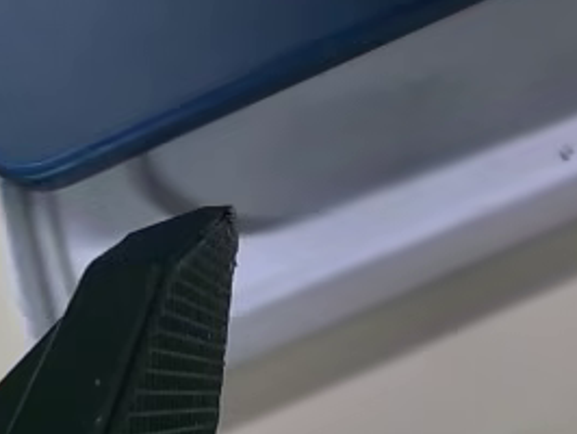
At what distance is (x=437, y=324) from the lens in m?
0.16

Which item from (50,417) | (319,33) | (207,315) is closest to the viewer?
(50,417)

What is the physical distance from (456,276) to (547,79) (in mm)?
48

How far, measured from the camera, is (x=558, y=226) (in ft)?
0.53

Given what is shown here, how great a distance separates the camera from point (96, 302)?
7.6cm

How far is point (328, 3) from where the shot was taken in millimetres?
148

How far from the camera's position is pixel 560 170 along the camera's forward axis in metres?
0.17

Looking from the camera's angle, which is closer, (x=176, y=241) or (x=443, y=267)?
(x=176, y=241)

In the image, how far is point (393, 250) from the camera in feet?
0.54

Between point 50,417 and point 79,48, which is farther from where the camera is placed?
point 79,48

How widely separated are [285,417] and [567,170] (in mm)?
72

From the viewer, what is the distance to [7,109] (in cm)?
15.5

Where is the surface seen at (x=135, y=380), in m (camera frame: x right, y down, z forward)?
(-0.012, 0.013, 0.068)

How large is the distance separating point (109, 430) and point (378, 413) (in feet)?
0.31

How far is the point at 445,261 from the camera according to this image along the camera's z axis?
162 mm

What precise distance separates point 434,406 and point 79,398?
0.10 metres

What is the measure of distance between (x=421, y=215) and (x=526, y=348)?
1.27 inches

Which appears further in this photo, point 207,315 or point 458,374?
point 458,374

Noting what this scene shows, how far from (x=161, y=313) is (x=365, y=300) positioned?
0.298 feet

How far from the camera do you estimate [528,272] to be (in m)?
0.16

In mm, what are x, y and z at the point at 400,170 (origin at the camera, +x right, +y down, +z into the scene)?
(23, -9, 171)

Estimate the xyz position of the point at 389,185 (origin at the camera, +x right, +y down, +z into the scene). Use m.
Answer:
(0.020, -0.006, 0.170)

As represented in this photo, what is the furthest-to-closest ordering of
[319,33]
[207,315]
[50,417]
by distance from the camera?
[319,33]
[207,315]
[50,417]
